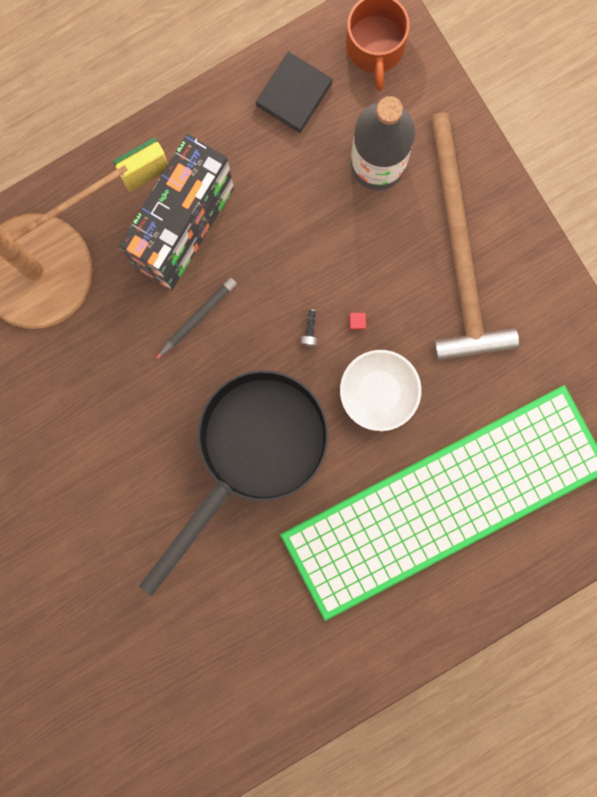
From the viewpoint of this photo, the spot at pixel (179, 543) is 2.04 m away.
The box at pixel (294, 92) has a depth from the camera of 2.16 m.
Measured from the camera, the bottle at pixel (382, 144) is 1.96 m away.
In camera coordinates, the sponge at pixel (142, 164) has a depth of 1.95 m.
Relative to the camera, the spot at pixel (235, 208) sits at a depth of 2.18 m.
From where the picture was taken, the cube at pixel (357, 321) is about 2.15 m away.
